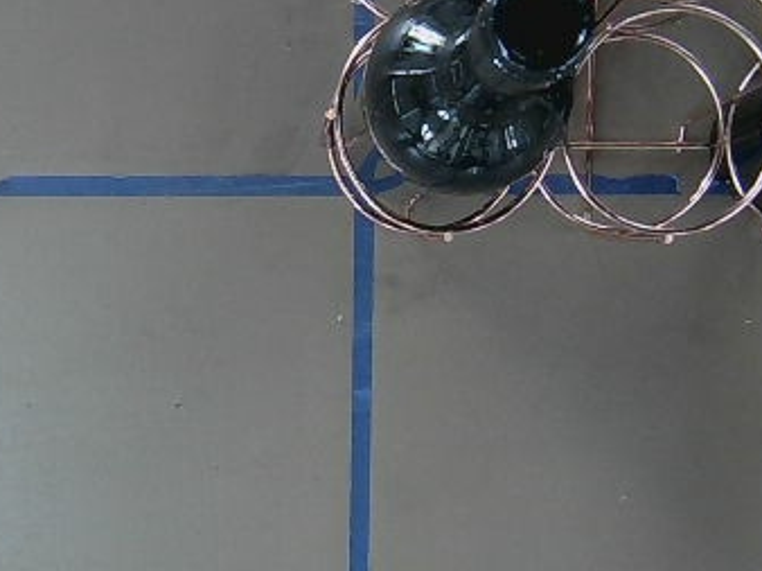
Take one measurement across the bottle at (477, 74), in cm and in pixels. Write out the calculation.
True size ~ 6.9 cm
Endpoints: (374, 47), (572, 100)
Size in pixels = sqrt((572 - 374)**2 + (100 - 47)**2) = 205 px
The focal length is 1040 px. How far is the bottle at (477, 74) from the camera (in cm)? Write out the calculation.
Depth = focal length * true size / size in pixels = 1040 * 6.9 / 205 = 35.0 cm
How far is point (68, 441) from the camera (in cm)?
52.6
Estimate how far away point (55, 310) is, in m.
0.518
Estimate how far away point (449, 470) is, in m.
0.529
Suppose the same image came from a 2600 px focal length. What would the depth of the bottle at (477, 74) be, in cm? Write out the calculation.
Depth = focal length * true size / size in pixels = 2600 * 6.9 / 205 = 87.5 cm
